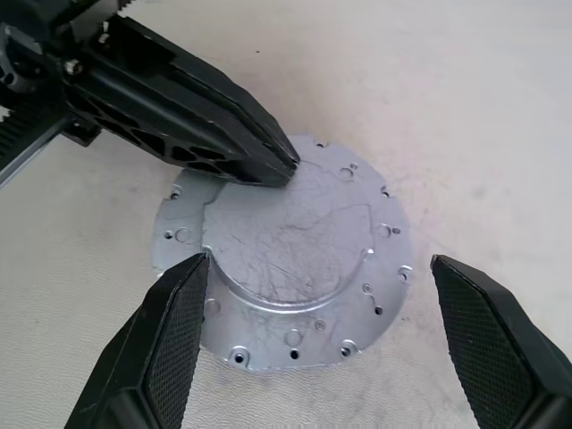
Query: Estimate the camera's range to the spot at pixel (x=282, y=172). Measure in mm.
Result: 120 millimetres
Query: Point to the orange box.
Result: No orange box in view, so I can't say.
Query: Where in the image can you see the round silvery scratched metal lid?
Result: (x=287, y=241)
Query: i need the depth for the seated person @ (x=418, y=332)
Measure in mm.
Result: I can't tell, because I don't see any seated person.
